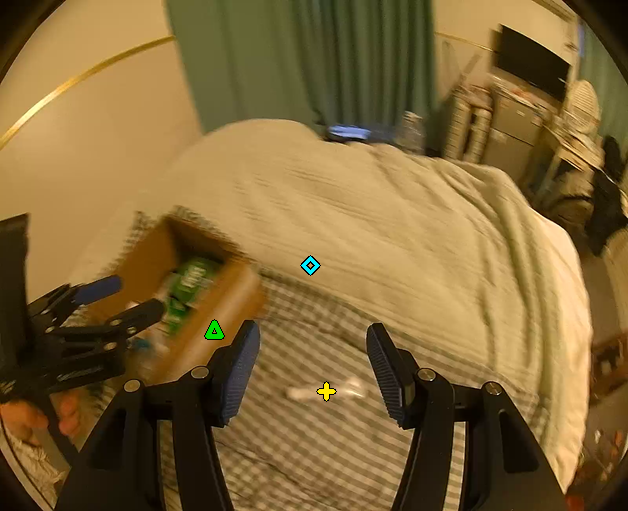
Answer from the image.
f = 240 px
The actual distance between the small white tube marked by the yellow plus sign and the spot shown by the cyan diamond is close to 8.5 inches.
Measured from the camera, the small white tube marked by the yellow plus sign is 12.5 inches away.
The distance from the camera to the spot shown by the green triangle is 11.7 inches.
